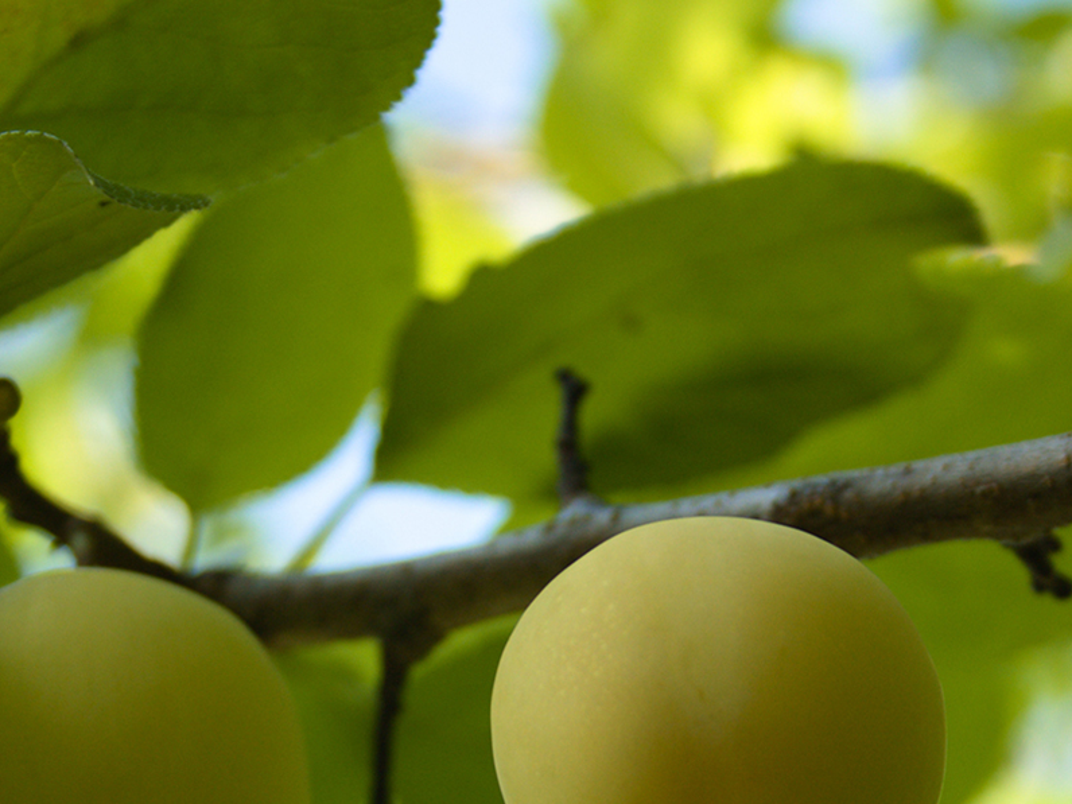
From the lens, the ripe yellow fruit @ 718,735 is about 150 millimeters away.
The distance from the camera to the green leaf @ 680,329 is 215 millimeters.
The distance from the camera to the small side twig @ 23,494 is 196 millimeters.
The depth of point 768,730 is 150 millimeters.
Measured point to point, the ripe yellow fruit @ 718,735 and the small side twig @ 23,494 are 81 millimeters apart.
The z-distance from the camera to point 345,733 is 229 millimeters.
The distance between the lens and point 1039,620 is 226 millimeters.
From the look of it, point 230,257 is 226 millimeters from the camera.
